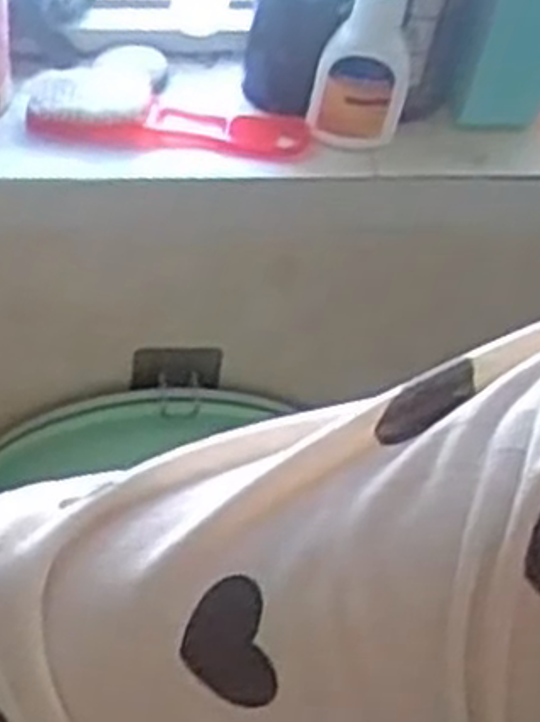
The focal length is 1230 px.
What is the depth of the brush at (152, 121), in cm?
85.4
